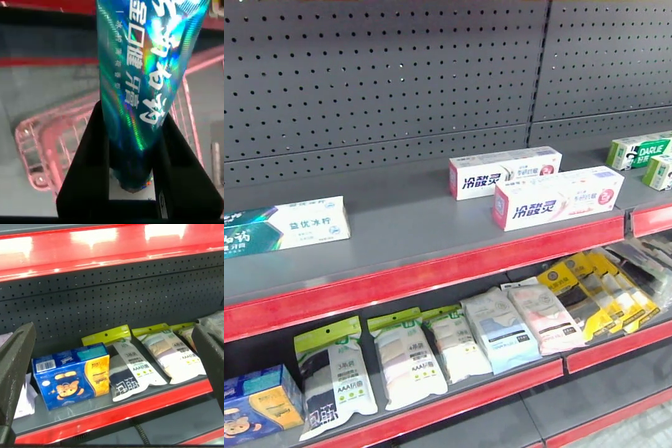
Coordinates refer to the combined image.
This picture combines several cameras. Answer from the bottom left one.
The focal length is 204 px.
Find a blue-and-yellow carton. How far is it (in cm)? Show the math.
Location: (72, 376)
Opposite edges: (38, 385), (108, 366)
Size in the image = sqrt((108 - 38)^2 + (385 - 366)^2) = 73 px
Physical size: about 15.8 cm
Depth = focal length * physical size / size in the image = 204 * 15.8 / 73 = 44.2 cm
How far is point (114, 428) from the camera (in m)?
0.838
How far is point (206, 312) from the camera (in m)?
0.809
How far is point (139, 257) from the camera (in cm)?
22.9
